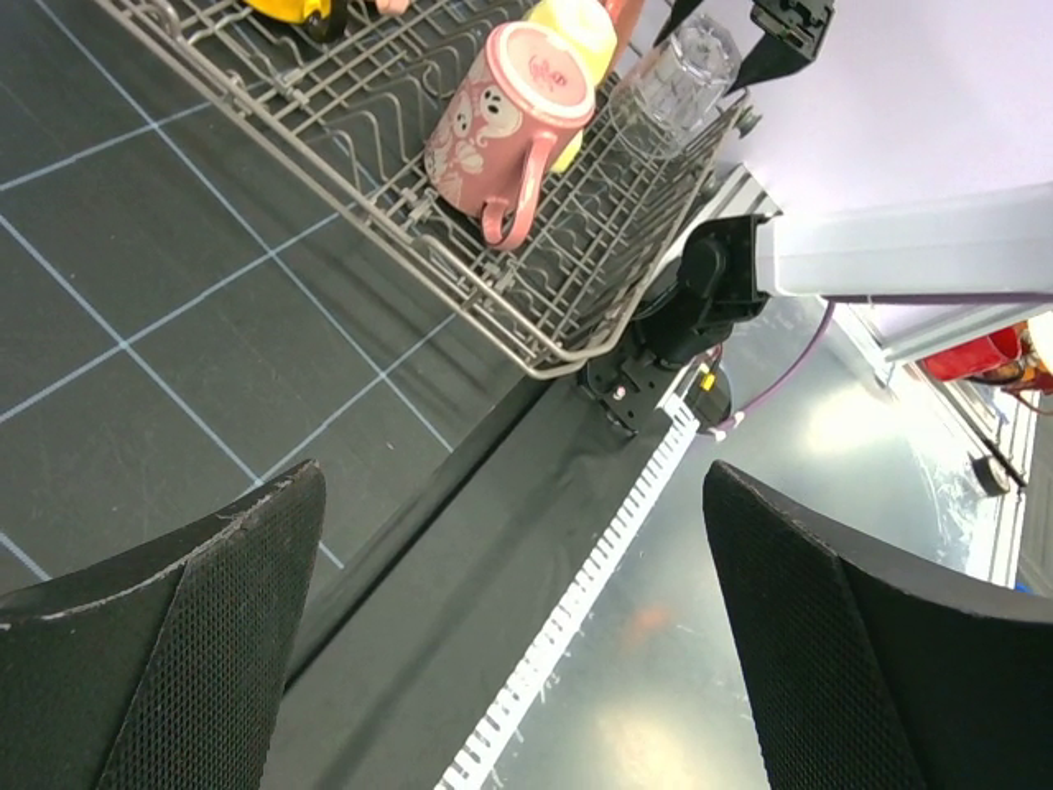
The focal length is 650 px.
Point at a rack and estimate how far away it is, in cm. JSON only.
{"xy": [346, 111], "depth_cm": 49.0}
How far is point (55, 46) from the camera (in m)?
0.395
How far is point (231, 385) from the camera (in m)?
0.386
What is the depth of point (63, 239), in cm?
36.4
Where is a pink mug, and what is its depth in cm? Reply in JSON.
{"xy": [524, 99], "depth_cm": 41.1}
